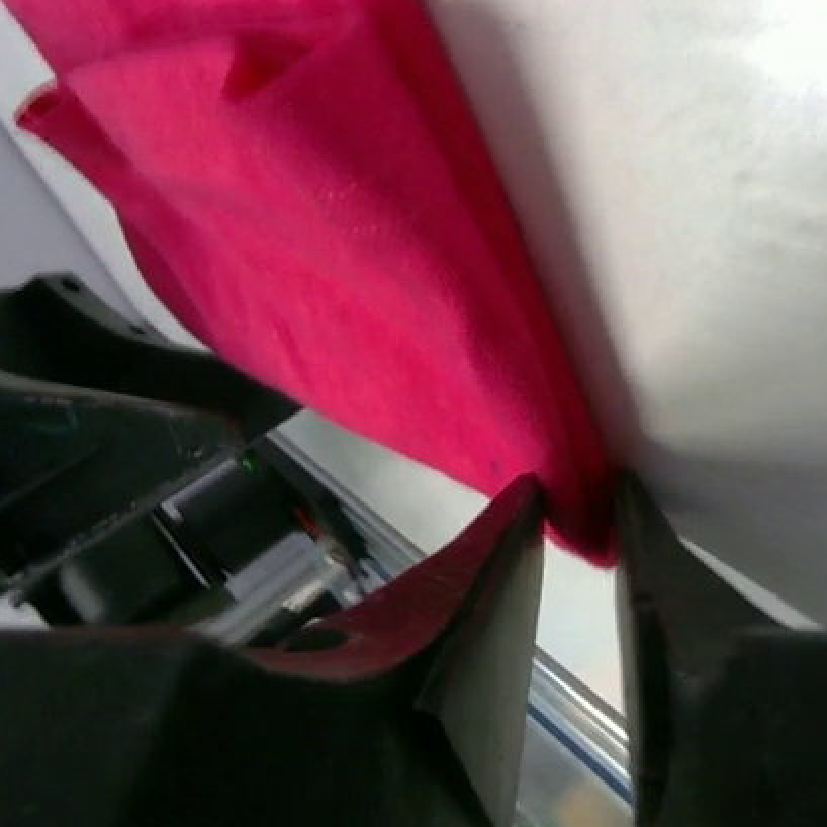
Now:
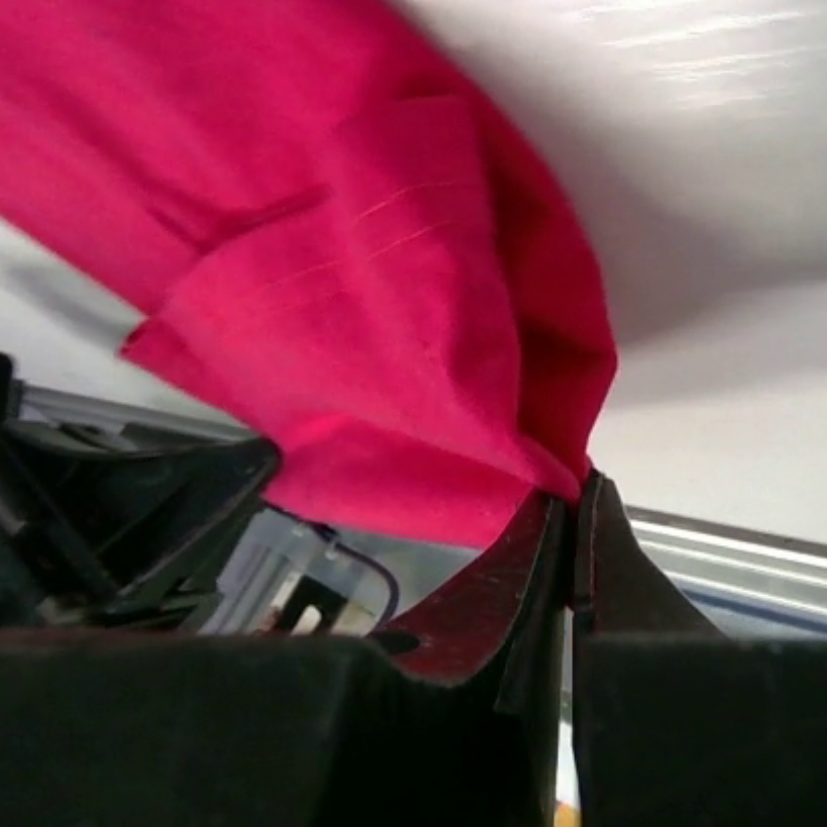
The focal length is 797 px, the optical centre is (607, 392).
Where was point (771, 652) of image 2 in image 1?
on the gripper
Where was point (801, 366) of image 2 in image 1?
out of view
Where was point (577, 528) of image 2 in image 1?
on the gripper
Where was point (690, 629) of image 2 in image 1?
on the gripper
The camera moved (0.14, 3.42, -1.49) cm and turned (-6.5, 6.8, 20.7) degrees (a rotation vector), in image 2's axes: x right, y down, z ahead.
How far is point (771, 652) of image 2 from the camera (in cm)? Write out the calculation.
Match in image 1: it moves with the camera, so can't triangulate
Depth by eye ≈ 3.3 cm
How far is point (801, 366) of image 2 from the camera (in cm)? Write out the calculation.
Match in image 1: out of view, so can't triangulate
Depth by eye ≈ 16.9 cm
